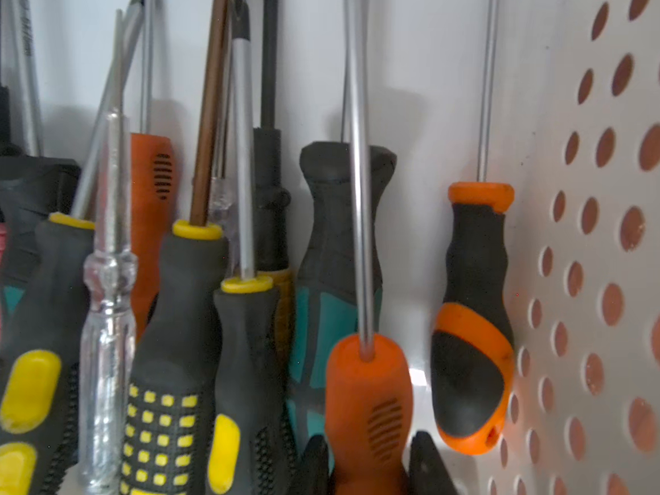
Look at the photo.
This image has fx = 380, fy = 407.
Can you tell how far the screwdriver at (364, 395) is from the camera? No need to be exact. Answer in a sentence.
The screwdriver at (364, 395) is at a depth of 3 inches.
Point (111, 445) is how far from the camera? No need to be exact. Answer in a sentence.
Looking through the camera, point (111, 445) is about 5 inches away.
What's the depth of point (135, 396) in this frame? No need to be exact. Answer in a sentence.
Along the camera's viewing axis, point (135, 396) is 5 inches out.
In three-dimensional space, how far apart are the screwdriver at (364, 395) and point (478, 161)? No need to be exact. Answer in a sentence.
In the real scene, the screwdriver at (364, 395) and point (478, 161) are separated by 3 inches, point to point.
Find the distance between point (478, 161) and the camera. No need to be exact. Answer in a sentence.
The range from the camera to point (478, 161) is 5 inches.
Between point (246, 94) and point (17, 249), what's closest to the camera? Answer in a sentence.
Looking at point (246, 94) and point (17, 249), what sits nearer the lens is point (246, 94).
